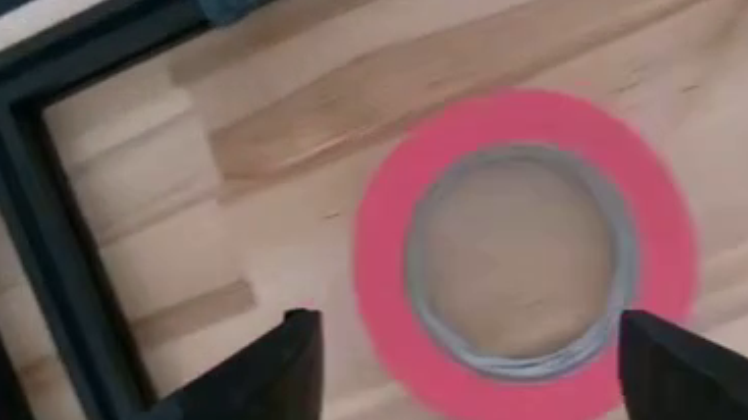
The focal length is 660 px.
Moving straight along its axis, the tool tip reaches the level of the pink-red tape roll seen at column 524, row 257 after 137 millimeters.
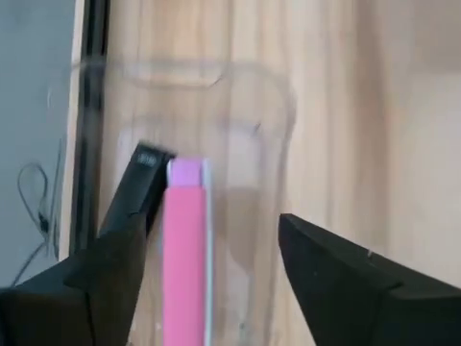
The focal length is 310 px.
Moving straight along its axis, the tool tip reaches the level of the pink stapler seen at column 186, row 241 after 104 millimeters.
